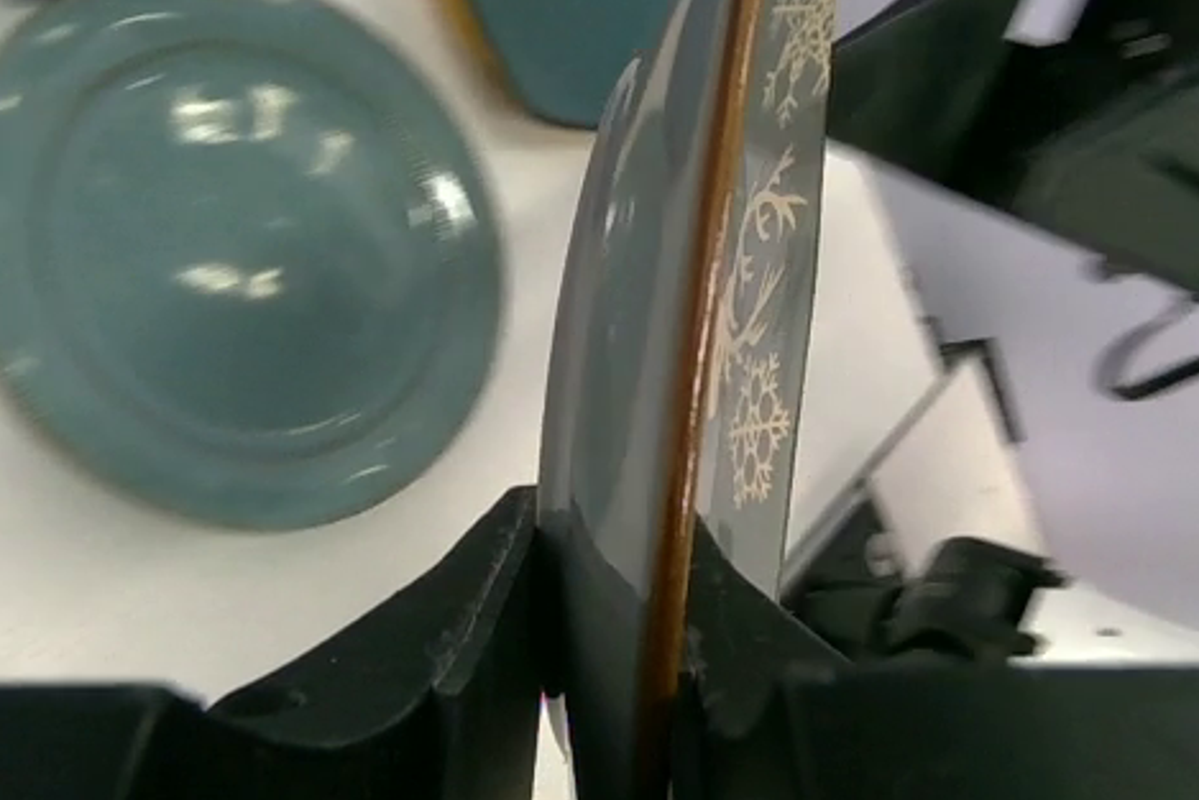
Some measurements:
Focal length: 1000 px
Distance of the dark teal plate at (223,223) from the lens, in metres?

0.376 m

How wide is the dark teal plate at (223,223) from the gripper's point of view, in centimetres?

21.2 cm

